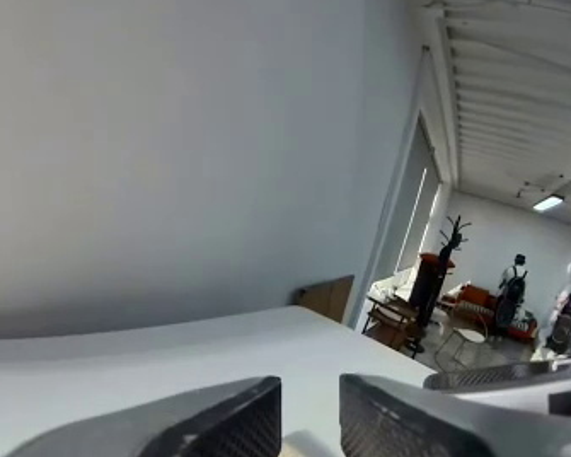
Operator: How far is pixel (304, 207) from where the picture was taken (feet)? Leave out the unit.
Robot: 3.0
Operator: Which is closer to where the photo was taken from, pixel (280, 208) or pixel (437, 217)?
Robot: pixel (280, 208)
Operator: What distance separates pixel (498, 234) from the camera (feet)? Leave out the unit.
Robot: 14.4
Operator: what is distance between pixel (304, 207) and pixel (498, 234)
Use feet. Leave out the unit.
Robot: 18.4
Operator: How big is the depth gap between pixel (530, 130) and pixel (213, 370) (feet)? Leave out the unit.
Robot: 5.7
Operator: So how far away from us is pixel (479, 106) in this picture (feet)? Leave out the unit.
Robot: 7.3
Operator: Judging from the image, how far is pixel (213, 370) from pixel (280, 208) (feet)? Leave out the unit.
Robot: 1.8
